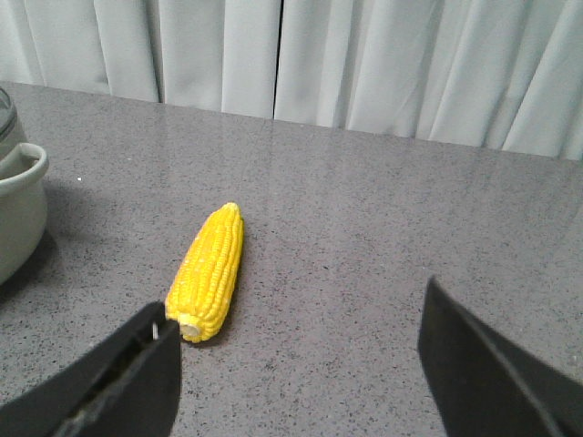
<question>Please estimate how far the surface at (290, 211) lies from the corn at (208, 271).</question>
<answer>Approx. 19 cm.</answer>
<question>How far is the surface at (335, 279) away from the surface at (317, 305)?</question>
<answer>Approx. 4 cm.</answer>
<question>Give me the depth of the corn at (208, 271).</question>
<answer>Approx. 38 cm.</answer>
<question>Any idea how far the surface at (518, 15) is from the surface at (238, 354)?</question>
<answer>Approx. 60 cm.</answer>
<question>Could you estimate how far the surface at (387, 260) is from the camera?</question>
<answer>Approx. 49 cm.</answer>
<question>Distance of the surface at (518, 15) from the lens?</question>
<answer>Approx. 64 cm.</answer>
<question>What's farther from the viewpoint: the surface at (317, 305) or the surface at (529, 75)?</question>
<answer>The surface at (529, 75).</answer>
